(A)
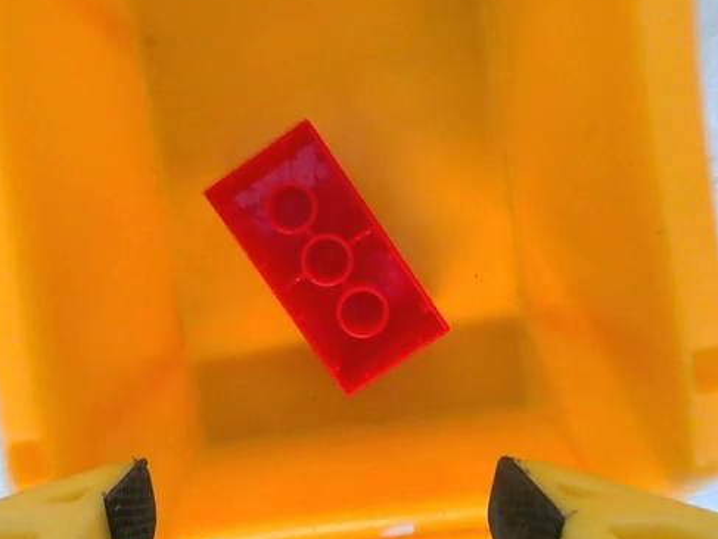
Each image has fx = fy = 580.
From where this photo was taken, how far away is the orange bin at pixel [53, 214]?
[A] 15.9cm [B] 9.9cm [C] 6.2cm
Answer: [B] 9.9cm
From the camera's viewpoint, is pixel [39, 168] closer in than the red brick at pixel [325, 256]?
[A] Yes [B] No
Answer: [A] Yes
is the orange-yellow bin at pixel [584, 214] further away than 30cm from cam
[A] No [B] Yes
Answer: [A] No
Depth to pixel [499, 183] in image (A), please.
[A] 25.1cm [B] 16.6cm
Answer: [B] 16.6cm
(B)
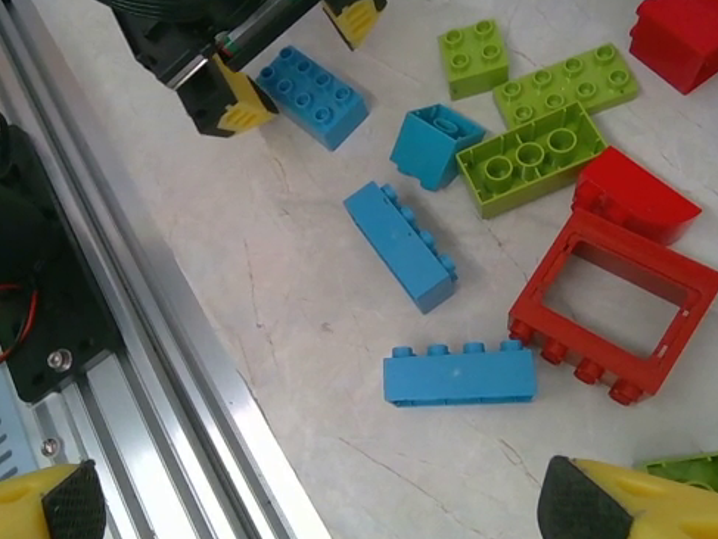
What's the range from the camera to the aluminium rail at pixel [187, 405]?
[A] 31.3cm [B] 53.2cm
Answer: [A] 31.3cm
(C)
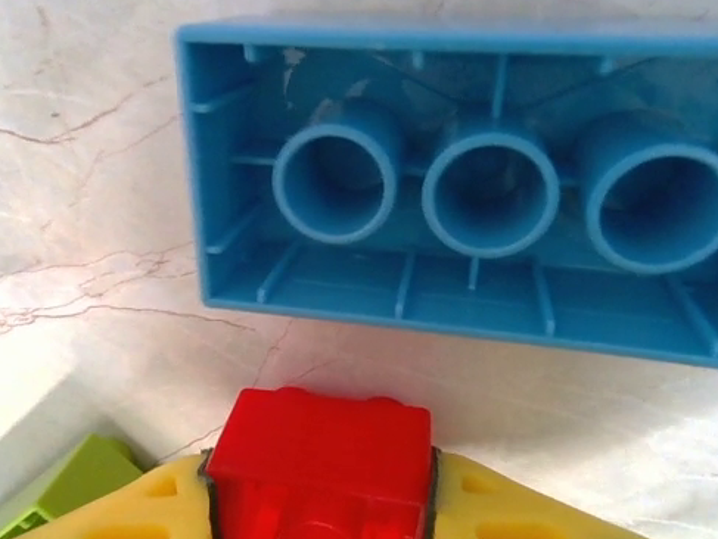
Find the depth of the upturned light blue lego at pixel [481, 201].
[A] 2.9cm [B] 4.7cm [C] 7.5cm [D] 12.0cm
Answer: [C] 7.5cm
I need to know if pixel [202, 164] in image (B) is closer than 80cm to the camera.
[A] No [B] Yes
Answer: [B] Yes
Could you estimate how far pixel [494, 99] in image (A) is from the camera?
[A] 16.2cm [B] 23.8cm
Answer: [A] 16.2cm
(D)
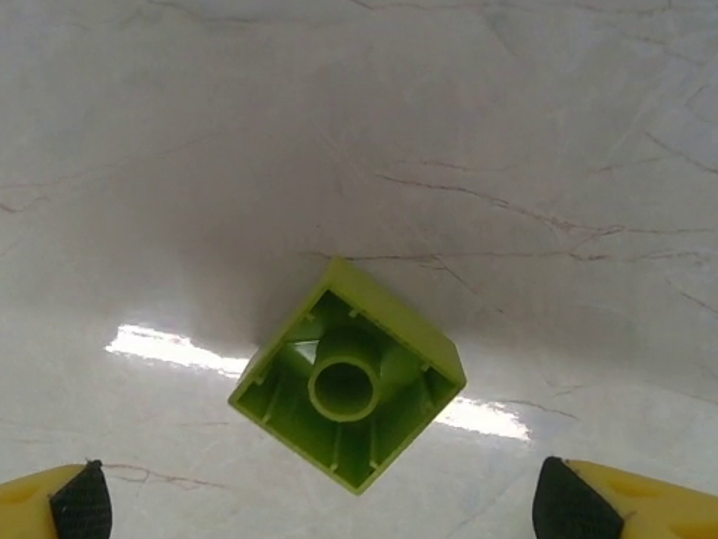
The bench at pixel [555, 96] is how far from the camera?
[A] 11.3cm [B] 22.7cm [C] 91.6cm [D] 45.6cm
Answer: [A] 11.3cm
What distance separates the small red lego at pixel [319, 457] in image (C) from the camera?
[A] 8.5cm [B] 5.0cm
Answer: [A] 8.5cm
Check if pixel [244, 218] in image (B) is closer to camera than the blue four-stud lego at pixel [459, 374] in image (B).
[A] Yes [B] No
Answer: [B] No
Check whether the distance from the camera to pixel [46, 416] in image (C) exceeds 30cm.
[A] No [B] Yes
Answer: [A] No
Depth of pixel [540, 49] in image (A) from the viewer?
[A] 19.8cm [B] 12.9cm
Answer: [B] 12.9cm
